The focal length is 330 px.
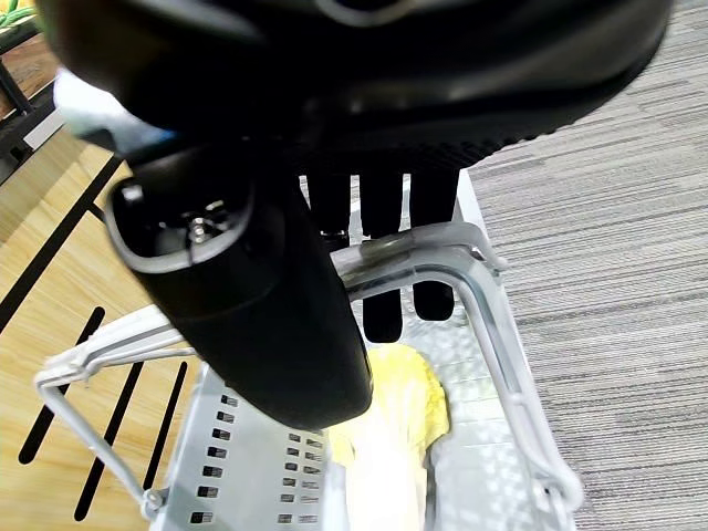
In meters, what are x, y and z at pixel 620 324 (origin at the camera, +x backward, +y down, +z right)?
(-0.577, 0.083, 0.461)

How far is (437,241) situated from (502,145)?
0.125 feet

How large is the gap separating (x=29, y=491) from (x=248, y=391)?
0.443m

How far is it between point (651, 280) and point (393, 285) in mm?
736

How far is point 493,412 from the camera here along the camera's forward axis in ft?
1.049

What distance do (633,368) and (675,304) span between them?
151 millimetres

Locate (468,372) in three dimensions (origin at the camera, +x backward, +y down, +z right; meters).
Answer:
(-0.352, 0.101, 0.121)

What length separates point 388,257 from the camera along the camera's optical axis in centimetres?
10.0

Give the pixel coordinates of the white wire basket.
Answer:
(503,365)

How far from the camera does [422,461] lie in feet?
1.006

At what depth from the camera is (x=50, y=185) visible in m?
0.429

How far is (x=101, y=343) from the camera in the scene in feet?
0.473

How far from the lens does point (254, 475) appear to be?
28.3cm

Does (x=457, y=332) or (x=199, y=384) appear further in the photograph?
(x=457, y=332)

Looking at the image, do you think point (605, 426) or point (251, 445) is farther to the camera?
point (605, 426)

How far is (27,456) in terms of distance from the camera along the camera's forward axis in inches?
13.28

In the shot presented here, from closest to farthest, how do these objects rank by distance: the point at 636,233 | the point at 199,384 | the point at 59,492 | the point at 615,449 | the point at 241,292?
1. the point at 241,292
2. the point at 199,384
3. the point at 59,492
4. the point at 615,449
5. the point at 636,233

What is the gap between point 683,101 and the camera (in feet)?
2.903
